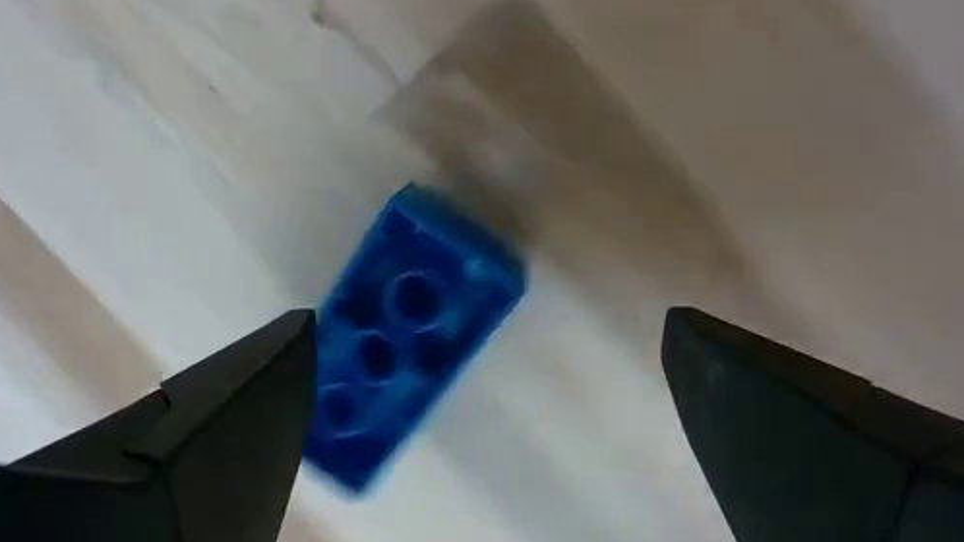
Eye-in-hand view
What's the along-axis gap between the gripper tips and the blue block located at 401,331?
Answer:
1.7 centimeters.
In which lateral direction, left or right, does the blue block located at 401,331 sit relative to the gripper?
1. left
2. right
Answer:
1
